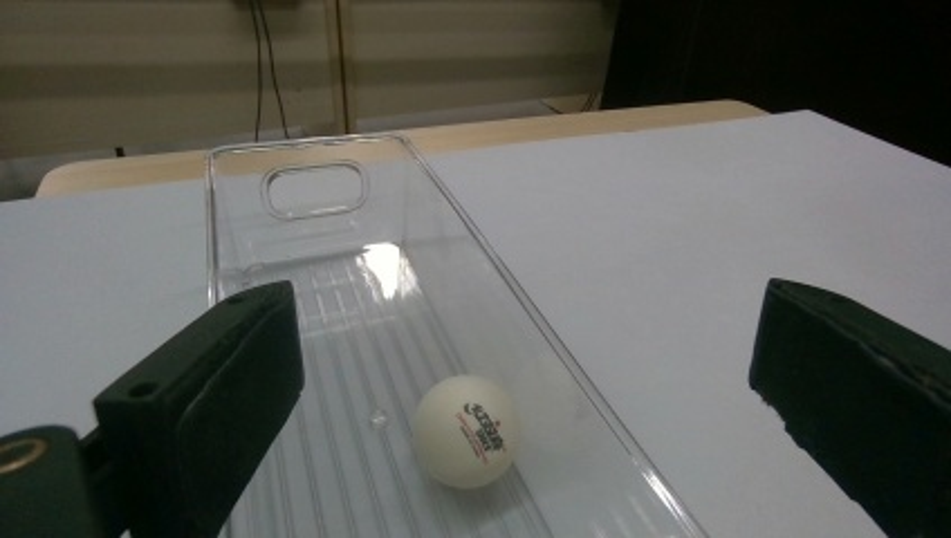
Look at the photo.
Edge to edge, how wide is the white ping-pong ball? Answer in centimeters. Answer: The white ping-pong ball: about 3.8 cm.
